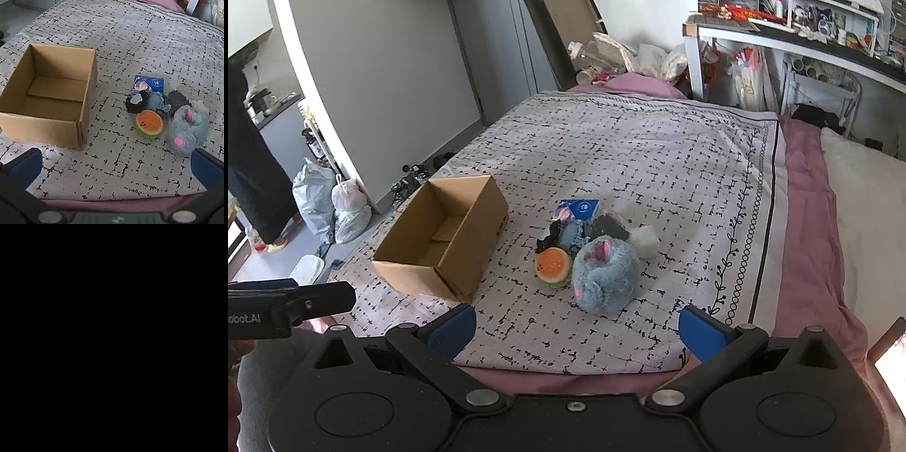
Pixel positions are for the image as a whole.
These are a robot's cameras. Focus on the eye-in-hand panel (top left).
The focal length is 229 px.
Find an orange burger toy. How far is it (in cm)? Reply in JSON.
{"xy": [149, 123], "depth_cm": 43.4}
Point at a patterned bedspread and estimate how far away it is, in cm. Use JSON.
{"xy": [151, 38], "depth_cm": 72.3}
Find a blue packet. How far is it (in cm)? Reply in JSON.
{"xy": [148, 83], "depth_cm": 52.8}
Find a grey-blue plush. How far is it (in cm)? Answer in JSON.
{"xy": [187, 130], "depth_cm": 39.7}
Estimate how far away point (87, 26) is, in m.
0.73
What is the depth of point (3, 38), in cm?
140.0
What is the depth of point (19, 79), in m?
0.44
